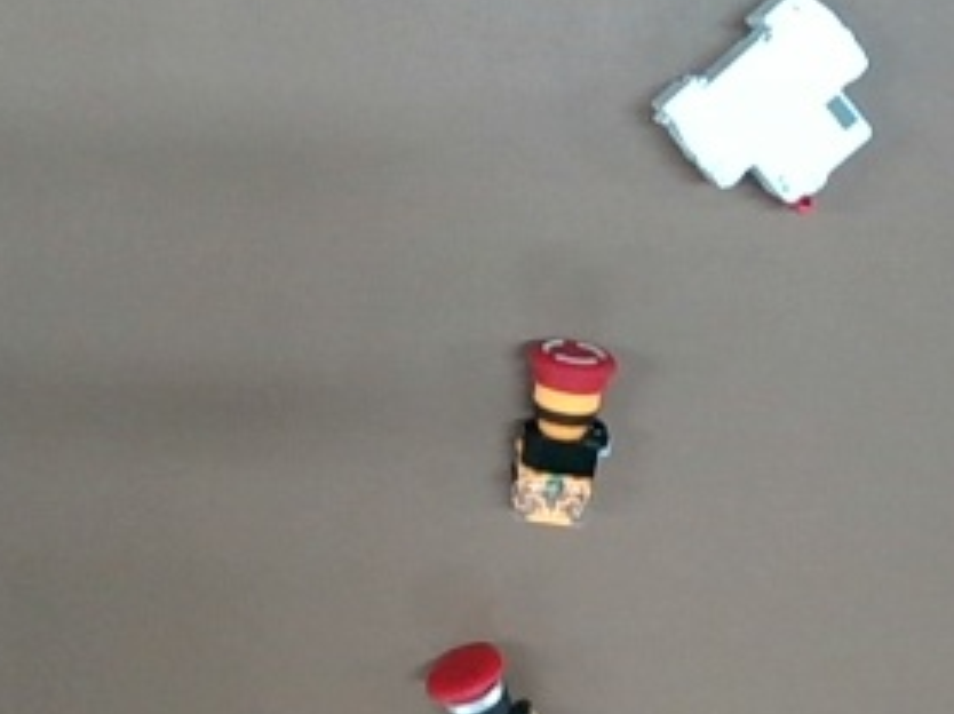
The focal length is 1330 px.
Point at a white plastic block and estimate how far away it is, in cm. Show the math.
Pixel: (770, 111)
Edges: (705, 172), (855, 41)
Size in pixels = √((855 − 705)² + (172 − 41)²) = 199 px
Real size ≈ 7.7 cm
Distance = focal length × real size ÷ size in pixels = 1330 × 7.7 ÷ 199 = 51.5 cm
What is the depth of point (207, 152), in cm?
56.6
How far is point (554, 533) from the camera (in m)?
0.613
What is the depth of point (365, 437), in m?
0.600
